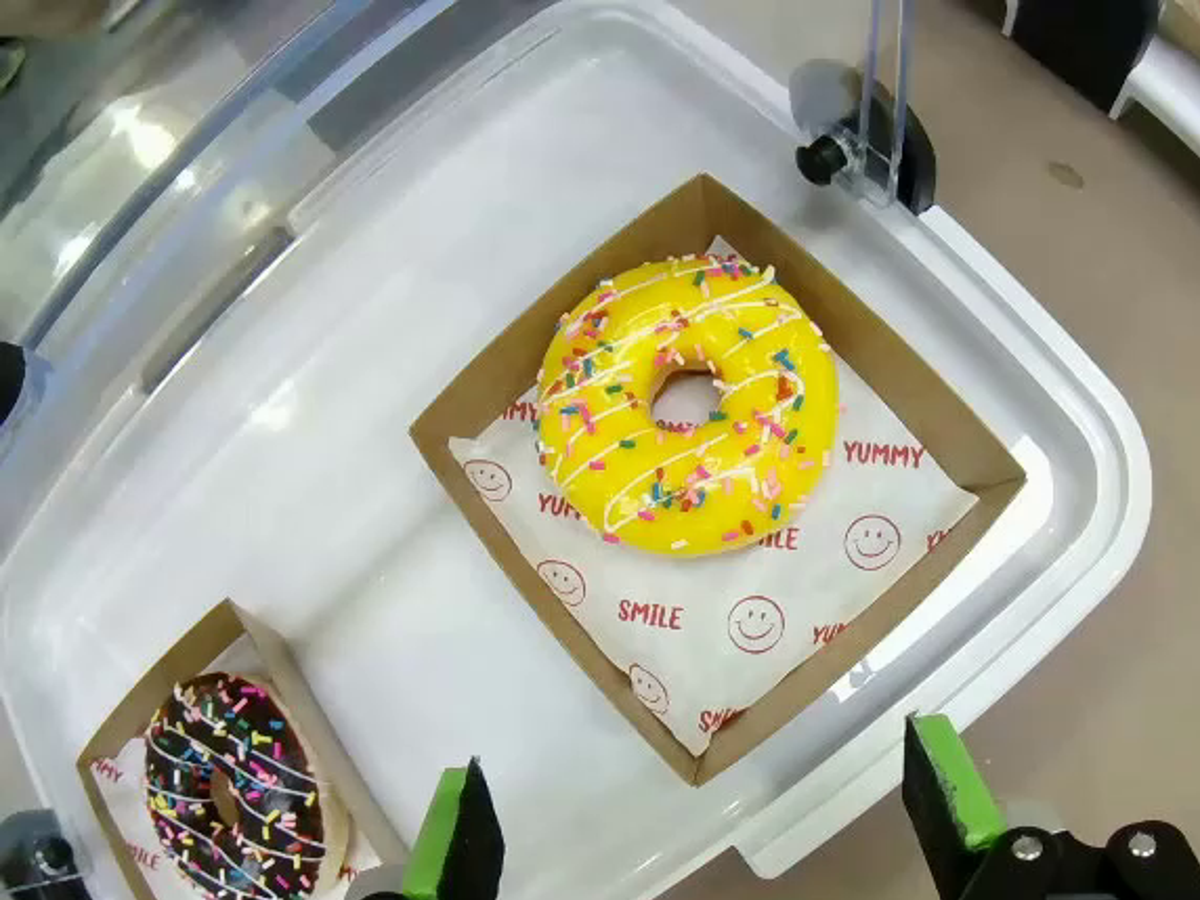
Say the depth of the yellow donut near (701,491). (Unit: inches)
8.3
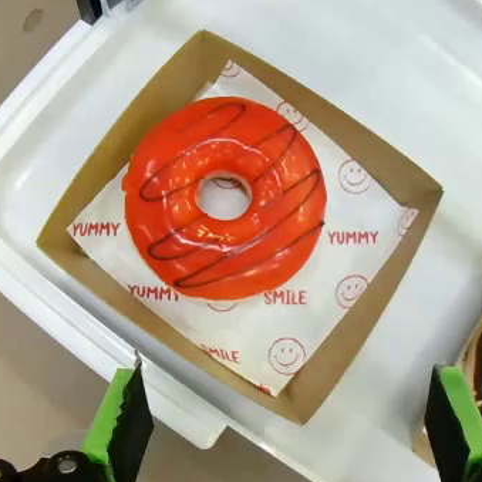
Say the depth of the red glazed donut. (Unit: inches)
8.4
